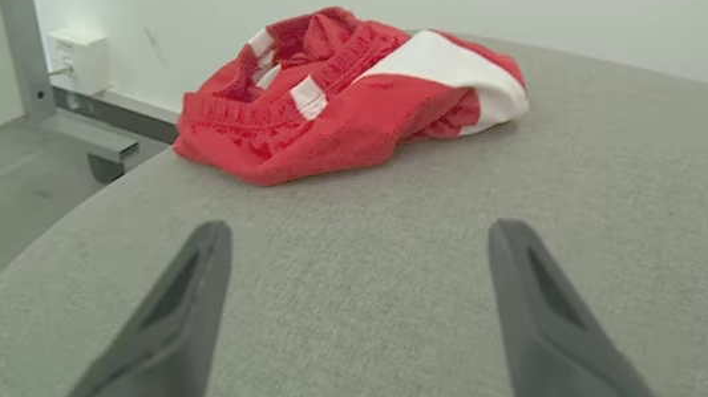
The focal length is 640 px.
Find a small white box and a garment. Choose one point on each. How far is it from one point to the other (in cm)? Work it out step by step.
Small white box: at (76, 48), depth ≈ 101.0 cm
Garment: at (342, 68), depth ≈ 37.7 cm
Offset in the image plane ≈ 47.0 cm
Depth offset = 101.0 − 37.7 = 63.3 cm
Straight-line distance = √(offset in the image plane² + depth offset²) = √(47.0² + 63.3²) = 78.8 cm
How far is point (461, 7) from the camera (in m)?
0.76
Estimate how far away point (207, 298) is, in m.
0.09
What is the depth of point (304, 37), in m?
0.46
